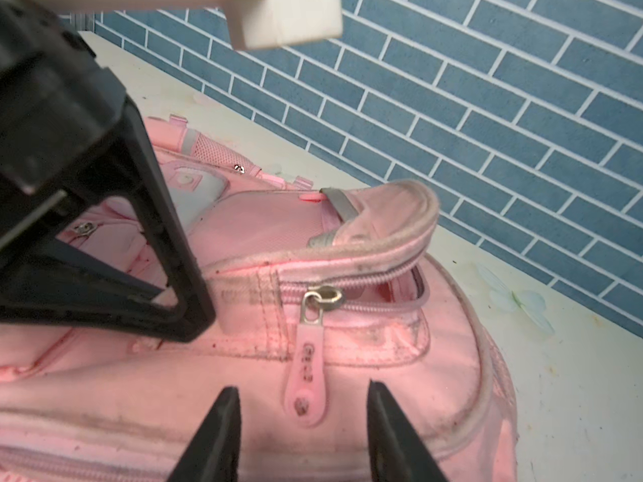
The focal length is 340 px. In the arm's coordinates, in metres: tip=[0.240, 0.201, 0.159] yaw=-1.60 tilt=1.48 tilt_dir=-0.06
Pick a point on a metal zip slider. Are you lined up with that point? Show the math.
Metal zip slider: at (305, 397)
Where the gripper would land if it went straight down: (274, 440)
Gap right in the image ≈ 0.008 m
Gap up in the image ≈ 0.010 m
Image right, in the arm's axes = (cos(yaw), sin(yaw)) = (cos(-1.60), sin(-1.60)) = (-0.029, -1.000)
Image up, in the arm's axes = (-sin(yaw), cos(yaw)) = (1.000, -0.029)
Move = gap right × image right + gap up × image up = 0.008 × (-0.029, -1.000) + 0.010 × (1.000, -0.029) = (0.010, -0.008) m
Target = tip + move = (0.240, 0.201) + (0.010, -0.008) = (0.250, 0.193) m
Distance to move = √(0.010² + (-0.008)²) = 0.013 m
Lined up (within 0.02 m)? 0.013 < 0.02, so yes
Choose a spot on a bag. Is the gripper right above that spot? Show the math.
Bag: at (72, 407)
Where the gripper would land if it went straight down: (274, 440)
Gap right in the image ≈ -0.062 m
Gap up in the image ≈ 0.005 m
Image right, in the arm's axes = (cos(yaw), sin(yaw)) = (cos(-1.60), sin(-1.60)) = (-0.029, -1.000)
Image up, in the arm's axes = (-sin(yaw), cos(yaw)) = (1.000, -0.029)
Move = gap right × image right + gap up × image up = -0.062 × (-0.029, -1.000) + 0.005 × (1.000, -0.029) = (0.007, 0.062) m
Target = tip + move = (0.240, 0.201) + (0.007, 0.062) = (0.247, 0.263) m
Distance to move = √(0.007² + 0.062²) = 0.062 m
Lined up (within 0.02 m)? 0.062 ≥ 0.02, so no
